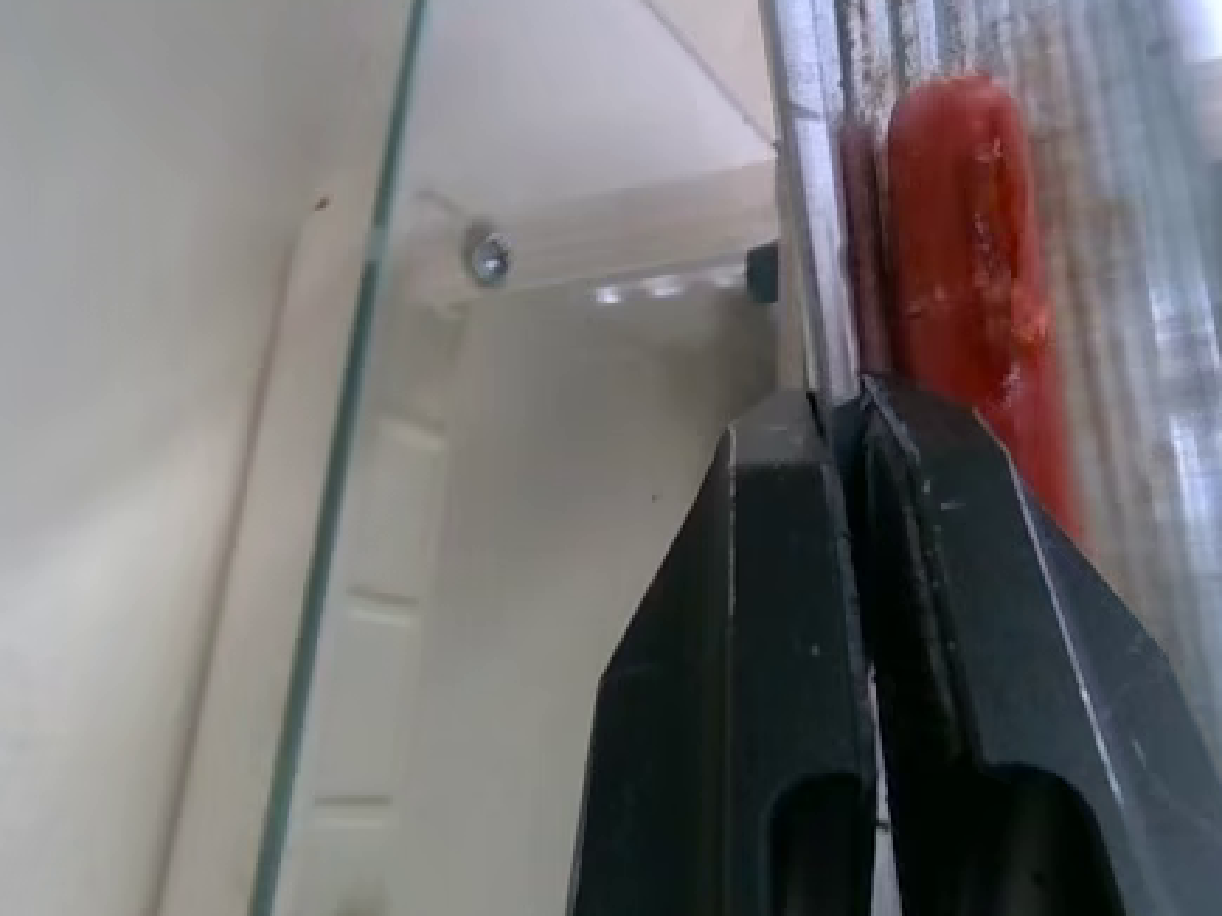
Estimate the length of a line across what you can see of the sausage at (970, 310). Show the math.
Physical size ~ 1.5 cm
Opposite edges: (895, 320), (1048, 301)
Apparent size = sqrt((1048 - 895)**2 + (320 - 301)**2) = 154 px
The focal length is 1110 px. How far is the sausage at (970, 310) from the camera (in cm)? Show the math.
Depth = focal length * physical size / apparent size = 1110 * 1.5 / 154 = 10.8 cm
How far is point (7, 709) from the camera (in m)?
0.151
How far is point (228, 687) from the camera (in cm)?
17.7
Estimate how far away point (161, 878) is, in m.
0.161
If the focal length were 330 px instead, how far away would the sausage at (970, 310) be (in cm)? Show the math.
Depth = focal length * physical size / apparent size = 330 * 1.5 / 154 = 3.2 cm
